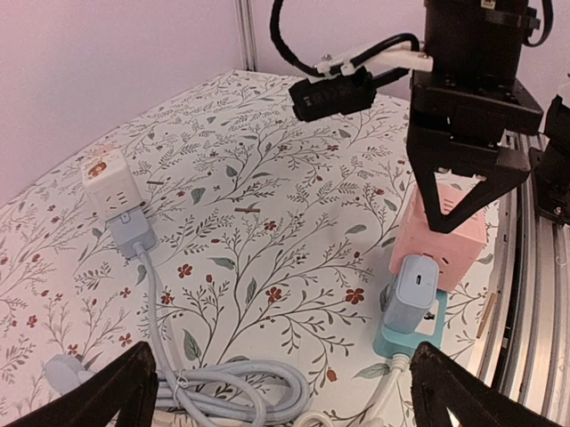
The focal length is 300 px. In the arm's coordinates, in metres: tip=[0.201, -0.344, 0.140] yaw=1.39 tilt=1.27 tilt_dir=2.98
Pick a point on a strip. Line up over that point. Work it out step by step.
Strip: at (406, 342)
Going straight down, the gripper lands at: (291, 419)
Error right in the image ≈ 0.086 m
Error up in the image ≈ 0.047 m
Image right, in the arm's axes = (cos(yaw), sin(yaw)) = (cos(1.39), sin(1.39)) = (0.180, 0.984)
Image up, in the arm's axes = (-sin(yaw), cos(yaw)) = (-0.984, 0.180)
Move = error right · image right + error up · image up = 0.086 · (0.180, 0.984) + 0.047 · (-0.984, 0.180) = (-0.031, 0.093) m
New position = tip + move = (0.201, -0.344) + (-0.031, 0.093) = (0.170, -0.251) m
Length of the move = √((-0.031)² + 0.093²) = 0.098 m
Lined up already (within 0.02 m)? 0.098 ≥ 0.02, so no
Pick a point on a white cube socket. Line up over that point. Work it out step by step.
White cube socket: at (108, 178)
Going straight down, the gripper lands at: (291, 419)
Error right in the image ≈ -0.191 m
Error up in the image ≈ 0.201 m
Image right, in the arm's axes = (cos(yaw), sin(yaw)) = (cos(1.39), sin(1.39)) = (0.180, 0.984)
Image up, in the arm's axes = (-sin(yaw), cos(yaw)) = (-0.984, 0.180)
Move = error right · image right + error up · image up = -0.191 · (0.180, 0.984) + 0.201 · (-0.984, 0.180) = (-0.232, -0.152) m
New position = tip + move = (0.201, -0.344) + (-0.232, -0.152) = (-0.031, -0.496) m
Length of the move = √((-0.232)² + (-0.152)²) = 0.277 m
Lined up already (within 0.02 m)? 0.277 ≥ 0.02, so no
